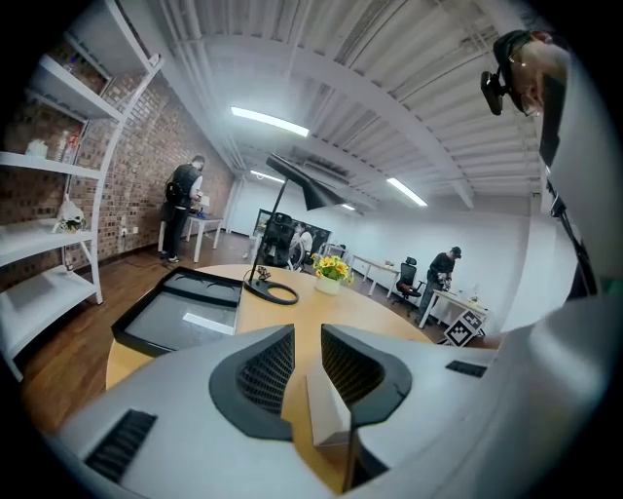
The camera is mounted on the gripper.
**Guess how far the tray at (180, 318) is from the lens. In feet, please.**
About 0.8 feet

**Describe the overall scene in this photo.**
A round wooden table in a large room holds a black-framed tray, a black lamp and a pot of yellow flowers. White shelves stand near a brick wall on the left, and several people are around the room, some of them at other tables. The ceiling is white with long bright lights.

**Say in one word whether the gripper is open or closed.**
Open

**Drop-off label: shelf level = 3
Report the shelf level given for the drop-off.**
The drop-off shelf level is 3.

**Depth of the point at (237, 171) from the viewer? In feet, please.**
About 15.4 feet

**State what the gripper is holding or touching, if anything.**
No clear grip; white box-like object between fingers

